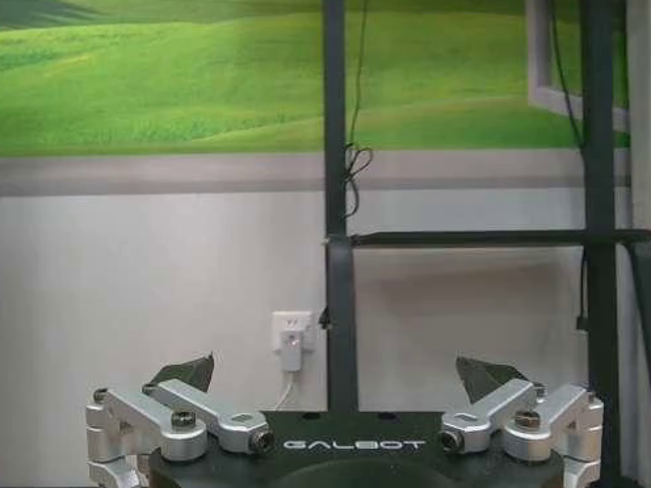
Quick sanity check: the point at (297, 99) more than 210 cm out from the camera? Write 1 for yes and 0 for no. 0
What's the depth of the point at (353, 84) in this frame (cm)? Close to 110.5 cm.
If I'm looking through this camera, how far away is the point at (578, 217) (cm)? About 111.0 cm.
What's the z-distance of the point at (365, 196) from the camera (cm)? About 110.2 cm from the camera.
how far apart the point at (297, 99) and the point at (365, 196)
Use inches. I'd say 10.0 in.
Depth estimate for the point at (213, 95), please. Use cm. It's 109.9 cm away.
